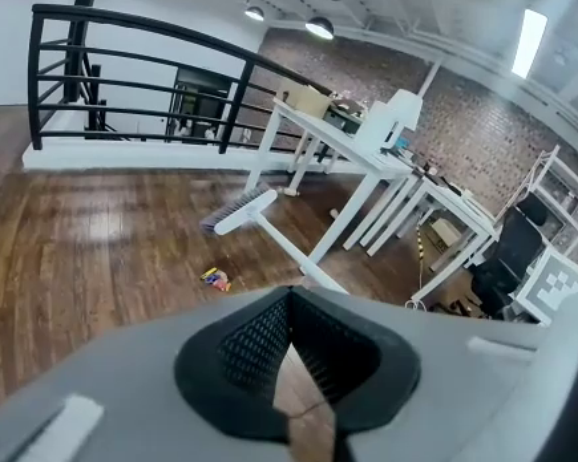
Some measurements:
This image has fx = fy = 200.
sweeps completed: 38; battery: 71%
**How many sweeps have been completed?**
38 sweeps have been completed.

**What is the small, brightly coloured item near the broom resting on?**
The wooden floor.

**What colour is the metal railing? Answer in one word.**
Black

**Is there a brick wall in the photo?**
Yes, in the background.

**Quick check: how far is point x=120, y=159 from point x=161, y=49 (centimetres)? Just the number.**
454

